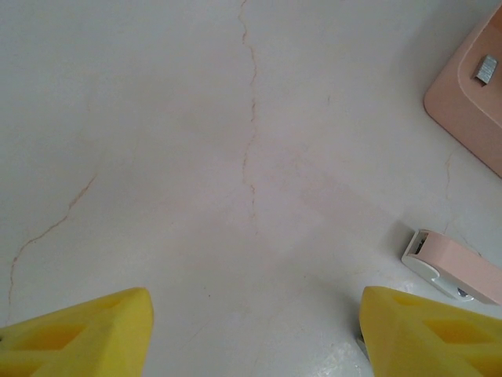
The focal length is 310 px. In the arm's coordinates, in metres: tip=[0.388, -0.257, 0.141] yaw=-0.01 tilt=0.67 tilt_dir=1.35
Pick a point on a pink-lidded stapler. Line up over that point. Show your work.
Pink-lidded stapler: at (452, 267)
Going straight down, the gripper lands at: (227, 274)
Error right in the image ≈ 0.146 m
Error up in the image ≈ 0.003 m
Image right, in the arm's axes = (cos(yaw), sin(yaw)) = (cos(-0.01), sin(-0.01)) = (1.000, -0.010)
Image up, in the arm's axes = (-sin(yaw), cos(yaw)) = (0.010, 1.000)
Move = error right * image right + error up * image up = 0.146 * (1.000, -0.010) + 0.003 * (0.010, 1.000) = (0.146, 0.002) m
New position = tip + move = (0.388, -0.257) + (0.146, 0.002) = (0.534, -0.255) m
Distance to move = sqrt(0.146^2 + 0.002^2) = 0.146 m
Lined up to begin with (within 0.02 m)? 0.146 >= 0.02, so no
